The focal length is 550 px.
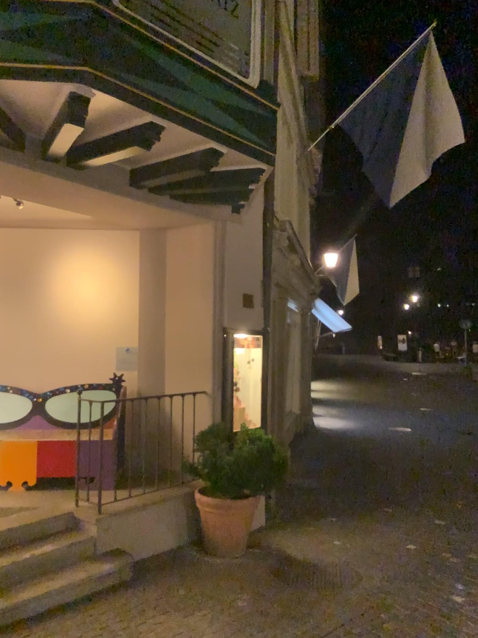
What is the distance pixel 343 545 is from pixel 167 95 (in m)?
3.82

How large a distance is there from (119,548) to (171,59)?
3495 mm

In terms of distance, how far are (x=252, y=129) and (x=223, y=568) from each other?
130 inches

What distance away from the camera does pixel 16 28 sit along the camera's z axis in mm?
2924

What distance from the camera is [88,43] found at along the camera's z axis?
9.87 ft

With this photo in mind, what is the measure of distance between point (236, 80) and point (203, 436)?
2.82 meters

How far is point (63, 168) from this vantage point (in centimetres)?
386

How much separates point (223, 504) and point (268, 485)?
425 mm

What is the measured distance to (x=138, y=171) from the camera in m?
4.05

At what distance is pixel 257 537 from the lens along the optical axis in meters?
4.84

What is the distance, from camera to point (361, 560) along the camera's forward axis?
446 cm

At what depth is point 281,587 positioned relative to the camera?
3942mm

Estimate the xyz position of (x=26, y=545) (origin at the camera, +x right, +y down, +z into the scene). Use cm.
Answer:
(-147, 157, 384)

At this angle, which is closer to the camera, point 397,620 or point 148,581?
point 397,620

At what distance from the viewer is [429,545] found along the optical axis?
16.0 feet

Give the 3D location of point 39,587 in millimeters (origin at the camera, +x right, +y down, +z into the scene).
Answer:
(-1286, 1727, 3572)

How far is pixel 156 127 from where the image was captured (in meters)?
3.48

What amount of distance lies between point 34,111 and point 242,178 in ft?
5.61

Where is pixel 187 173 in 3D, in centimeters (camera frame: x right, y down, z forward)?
(-39, -109, 415)
